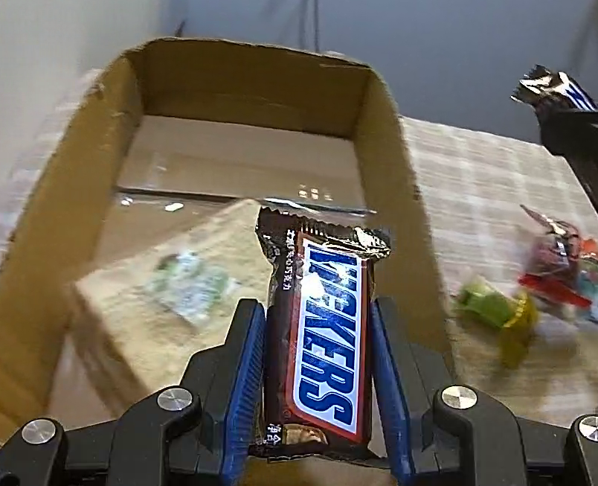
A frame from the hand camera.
Between point (396, 57) and point (338, 135), the object deeper in the scene is point (396, 57).
Between point (200, 161) and point (442, 405), the object deeper in the scene is point (200, 161).
Between point (497, 328) and point (412, 83), the object deeper in the scene is point (412, 83).
The straight-line distance between point (442, 405) and point (396, 57) is 723 mm.
Seen from the camera, point (271, 81) lies at a depth of 279 mm.
Measured point to point, point (271, 81) and point (497, 328) are 202 mm apart.
